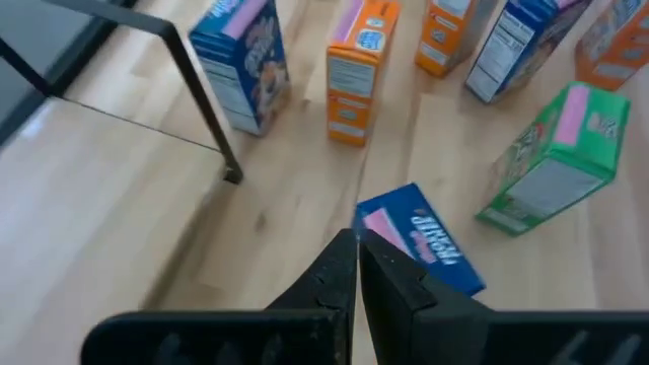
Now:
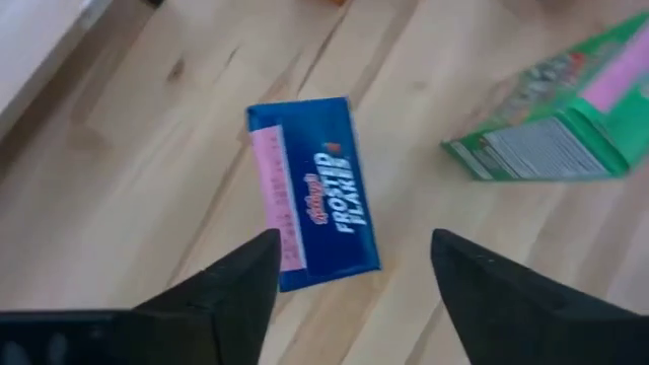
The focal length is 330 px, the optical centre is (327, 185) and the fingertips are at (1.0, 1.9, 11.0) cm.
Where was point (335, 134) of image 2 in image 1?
[417, 204]
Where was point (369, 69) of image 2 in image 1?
[399, 179]
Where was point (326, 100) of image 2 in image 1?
[402, 188]
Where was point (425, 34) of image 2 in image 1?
[428, 147]
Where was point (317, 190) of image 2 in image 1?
[421, 240]
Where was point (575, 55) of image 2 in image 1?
[537, 124]
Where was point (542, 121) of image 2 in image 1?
[540, 164]
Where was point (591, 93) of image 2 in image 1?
[560, 137]
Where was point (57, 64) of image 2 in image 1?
[188, 234]
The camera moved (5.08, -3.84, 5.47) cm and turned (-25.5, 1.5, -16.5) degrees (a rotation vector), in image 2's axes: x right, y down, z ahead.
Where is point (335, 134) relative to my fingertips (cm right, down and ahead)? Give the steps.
Match in image 1: (417, 204)
Lens distortion: small
With the camera's turn undone = (417, 204) rotated by (25.5, -1.5, 16.5) degrees = (425, 79)
Parallax in x = 425 − 335 = 90 px
Pixels from centre = 425 − 327 = 98 px
Depth = (focal length × move right − pixels from centre × move ahead) / parallax = (330 × 5.08 − 98 × 5.47) / 90 = (1676.4 − 536.06) / 90 = 1140.34 / 90 = 12.7 cm
Right of the camera = (x − centre x) × depth / focal length = (335 − 327) × 12.7 / 330 = 0.3 cm
Down from the camera = (y − centre y) × depth / focal length = (134 − 185) × 12.7 / 330 = -2.0 cm
Offset = (right, down, depth) − fingertips = (0.3, -2.0, 12.7) − (1.0, 1.9, 11.0) = (-0.7, -3.9, 1.7) cm
Between the fingers? no
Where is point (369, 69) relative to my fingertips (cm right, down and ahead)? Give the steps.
Match in image 1: (399, 179)
Lens distortion: small
With the camera's turn undone = (399, 179) rotated by (25.5, -1.5, 16.5) degrees = (418, 46)
Parallax in x = 418 − 369 = 49 px
Pixels from centre = 418 − 327 = 91 px
Depth = (focal length × move right − pixels from centre × move ahead) / parallax = (330 × 5.08 − 91 × 5.47) / 49 = (1676.4 − 497.77) / 49 = 1178.63 / 49 = 24.1 cm
Right of the camera = (x − centre x) × depth / focal length = (369 − 327) × 24.1 / 330 = 3.1 cm
Down from the camera = (y − centre y) × depth / focal length = (69 − 185) × 24.1 / 330 = -8.5 cm
Offset = (right, down, depth) − fingertips = (3.1, -8.5, 24.1) − (1.0, 1.9, 11.0) = (2.1, -10.4, 13.1) cm
Between the fingers? no
